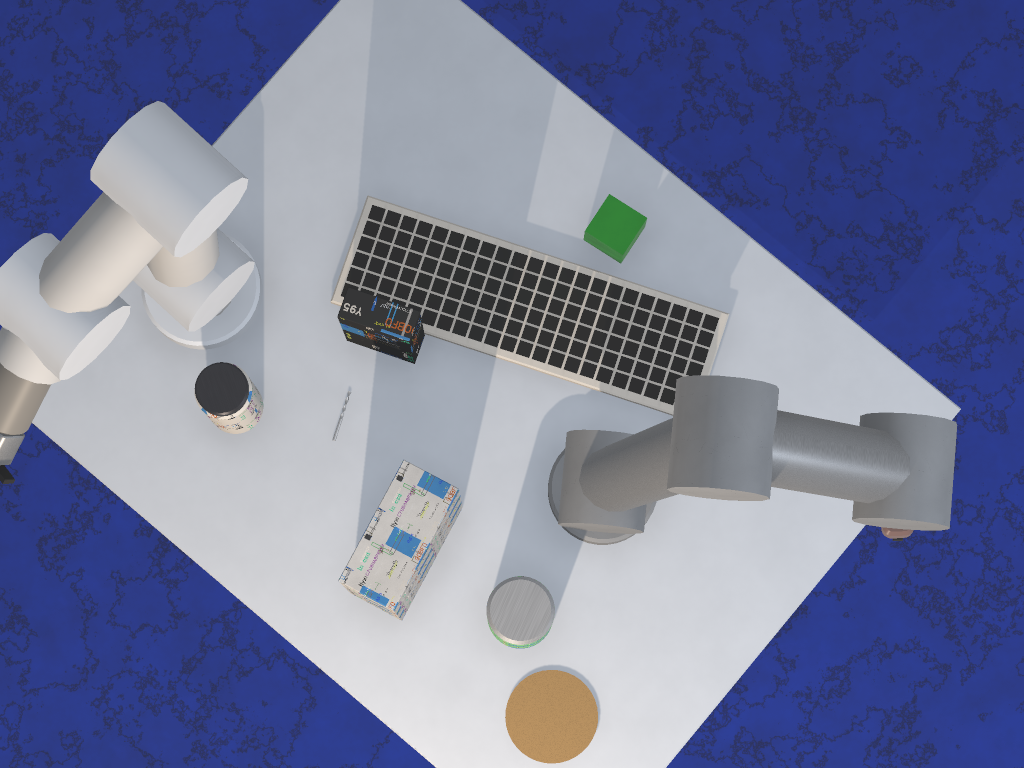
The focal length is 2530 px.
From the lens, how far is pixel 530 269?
2.88m

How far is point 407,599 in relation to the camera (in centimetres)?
274.6

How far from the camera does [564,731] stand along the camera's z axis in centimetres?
281.5

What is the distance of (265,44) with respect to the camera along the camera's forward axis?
3809 mm

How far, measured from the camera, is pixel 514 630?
2726 mm

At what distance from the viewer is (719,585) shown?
9.327 feet

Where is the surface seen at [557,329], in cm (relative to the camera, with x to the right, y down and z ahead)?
(5.2, -6.2, 287.0)

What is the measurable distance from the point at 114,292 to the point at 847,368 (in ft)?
2.83

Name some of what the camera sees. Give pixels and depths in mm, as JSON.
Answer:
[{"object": "keyboard", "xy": [531, 306], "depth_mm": 2874}, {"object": "box", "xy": [381, 325], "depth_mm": 2719}]

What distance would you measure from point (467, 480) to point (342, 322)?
246 mm

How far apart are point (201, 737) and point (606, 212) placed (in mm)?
1208

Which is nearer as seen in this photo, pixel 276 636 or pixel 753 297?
pixel 753 297

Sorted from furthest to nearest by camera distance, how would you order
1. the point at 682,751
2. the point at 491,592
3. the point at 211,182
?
the point at 682,751, the point at 491,592, the point at 211,182

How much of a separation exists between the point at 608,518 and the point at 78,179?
1378mm

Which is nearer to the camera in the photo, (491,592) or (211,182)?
(211,182)

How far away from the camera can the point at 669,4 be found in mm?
3819

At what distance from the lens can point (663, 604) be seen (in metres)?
2.84

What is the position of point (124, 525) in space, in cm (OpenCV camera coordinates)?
(-56.7, 20.7, 370.6)
